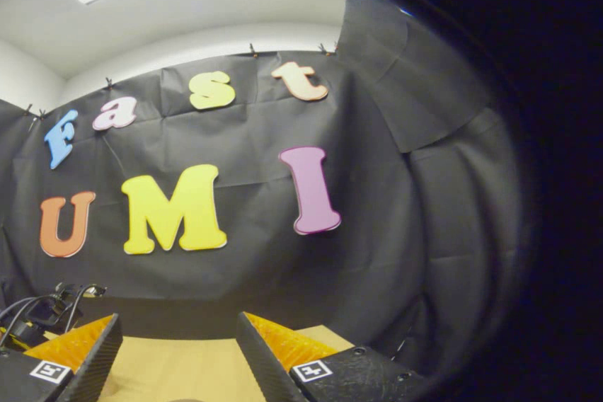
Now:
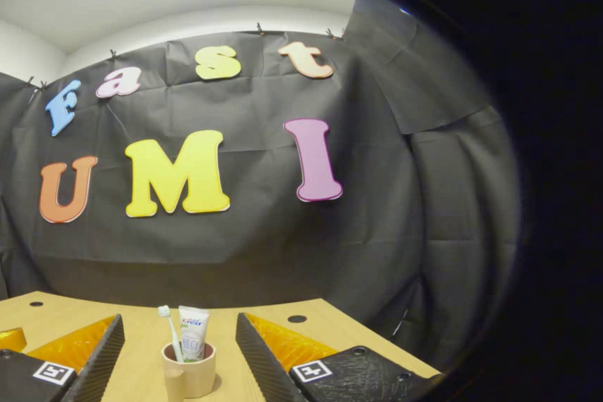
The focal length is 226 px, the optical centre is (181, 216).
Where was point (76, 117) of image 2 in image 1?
[73, 149]
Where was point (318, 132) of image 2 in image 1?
[315, 161]
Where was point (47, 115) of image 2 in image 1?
[46, 146]
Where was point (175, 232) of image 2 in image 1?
[173, 269]
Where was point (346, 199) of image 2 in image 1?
[345, 227]
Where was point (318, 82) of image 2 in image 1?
[313, 105]
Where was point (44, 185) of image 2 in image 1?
[44, 219]
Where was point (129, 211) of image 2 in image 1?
[127, 249]
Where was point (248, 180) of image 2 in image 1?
[245, 215]
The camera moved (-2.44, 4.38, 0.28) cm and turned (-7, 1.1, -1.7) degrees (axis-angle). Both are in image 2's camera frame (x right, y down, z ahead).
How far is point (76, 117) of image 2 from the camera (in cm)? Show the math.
Match in image 1: (73, 149)
Lens distortion: too large to triangulate
Depth by eye ≈ 96.0 cm
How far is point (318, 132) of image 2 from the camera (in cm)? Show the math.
Match in image 1: (315, 161)
Lens distortion: too large to triangulate
Depth by eye ≈ 56.2 cm
